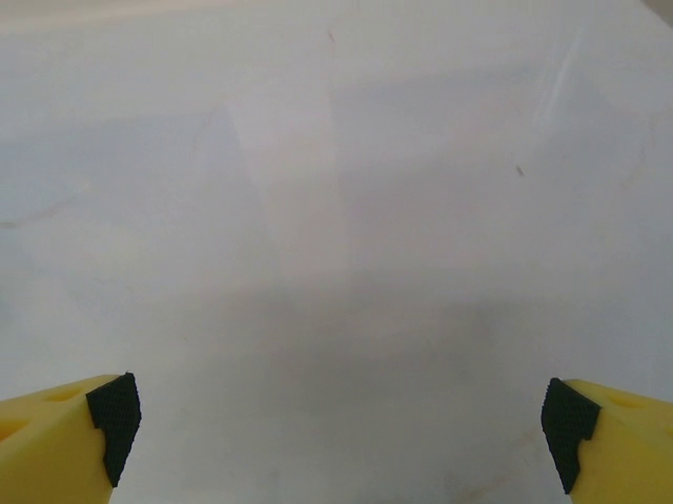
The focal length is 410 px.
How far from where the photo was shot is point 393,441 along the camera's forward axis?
0.514 ft

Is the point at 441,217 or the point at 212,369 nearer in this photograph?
the point at 212,369

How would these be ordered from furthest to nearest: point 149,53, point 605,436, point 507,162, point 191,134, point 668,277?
point 149,53
point 191,134
point 507,162
point 668,277
point 605,436

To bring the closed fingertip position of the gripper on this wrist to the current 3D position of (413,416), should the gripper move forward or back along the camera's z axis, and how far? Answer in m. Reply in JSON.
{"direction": "forward", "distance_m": 0.068}

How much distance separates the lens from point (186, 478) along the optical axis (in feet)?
0.505

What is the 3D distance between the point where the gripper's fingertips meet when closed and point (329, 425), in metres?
0.076

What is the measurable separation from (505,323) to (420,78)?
0.609 ft

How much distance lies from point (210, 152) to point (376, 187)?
0.107m

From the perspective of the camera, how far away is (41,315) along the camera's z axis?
0.198 m

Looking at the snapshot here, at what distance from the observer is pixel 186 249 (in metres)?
0.215

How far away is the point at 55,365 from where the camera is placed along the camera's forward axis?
0.183m

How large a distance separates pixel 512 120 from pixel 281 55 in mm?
176

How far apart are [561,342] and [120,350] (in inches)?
7.61

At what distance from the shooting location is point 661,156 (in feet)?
0.753

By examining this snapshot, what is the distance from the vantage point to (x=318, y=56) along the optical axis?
1.015 feet

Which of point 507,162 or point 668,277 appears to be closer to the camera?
point 668,277

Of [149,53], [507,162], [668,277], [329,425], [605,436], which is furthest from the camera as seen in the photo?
[149,53]

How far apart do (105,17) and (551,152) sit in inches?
15.33

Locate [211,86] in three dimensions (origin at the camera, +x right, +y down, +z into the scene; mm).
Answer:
(-88, -118, 296)

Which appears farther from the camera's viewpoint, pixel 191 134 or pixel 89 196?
pixel 191 134

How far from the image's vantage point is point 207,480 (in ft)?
0.503

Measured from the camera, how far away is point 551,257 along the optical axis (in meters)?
0.197

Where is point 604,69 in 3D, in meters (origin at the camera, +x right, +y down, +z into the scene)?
(0.184, -0.123, 0.278)

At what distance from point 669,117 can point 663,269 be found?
0.385ft

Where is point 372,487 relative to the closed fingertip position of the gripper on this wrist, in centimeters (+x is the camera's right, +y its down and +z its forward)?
(1.3, 5.2, 5.5)

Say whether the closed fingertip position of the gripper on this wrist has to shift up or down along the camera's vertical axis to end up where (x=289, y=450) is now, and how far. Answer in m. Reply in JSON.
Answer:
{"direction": "down", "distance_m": 0.043}

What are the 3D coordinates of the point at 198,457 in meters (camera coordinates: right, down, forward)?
(-0.052, 0.080, 0.158)
